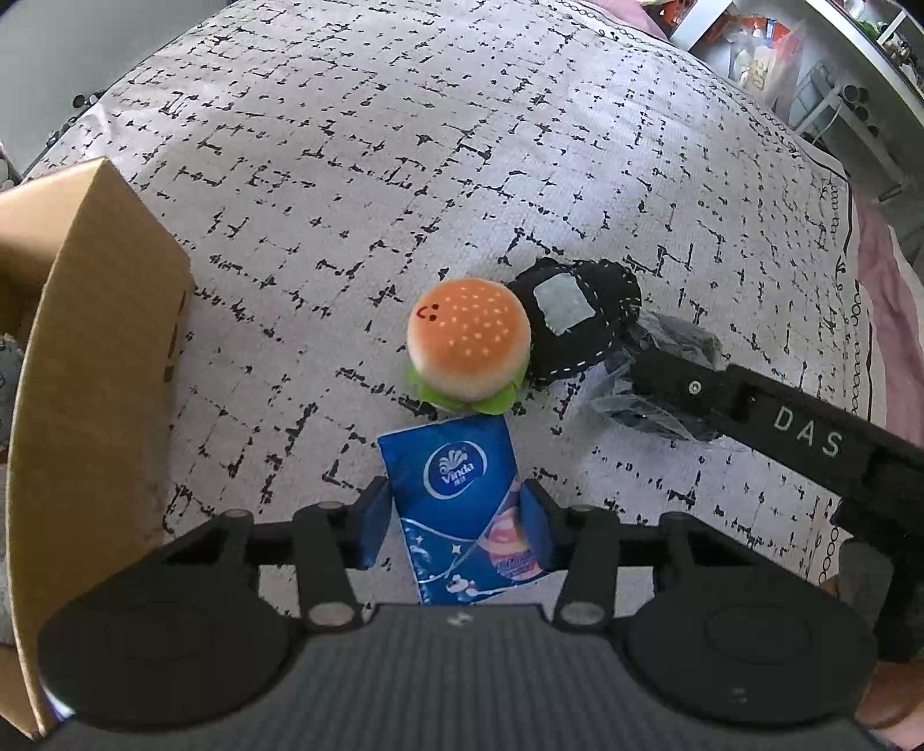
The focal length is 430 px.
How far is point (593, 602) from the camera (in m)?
0.06
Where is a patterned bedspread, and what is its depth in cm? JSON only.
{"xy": [335, 157], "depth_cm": 22.6}
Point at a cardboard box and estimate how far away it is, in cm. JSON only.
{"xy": [94, 280], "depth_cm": 10.3}
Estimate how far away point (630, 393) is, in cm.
16.9
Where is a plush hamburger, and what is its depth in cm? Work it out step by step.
Position in the image: (469, 327)
Opposite edges: (461, 408), (475, 278)
Span in the image = √((475 − 461)² + (408 − 278)²) = 131 px
Real span ≈ 5.5 cm
Distance = focal length × real span ÷ span in the image = 430 × 5.5 ÷ 131 = 18.1 cm
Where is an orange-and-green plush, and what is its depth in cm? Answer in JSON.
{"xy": [495, 405], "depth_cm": 16.6}
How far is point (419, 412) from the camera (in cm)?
18.3
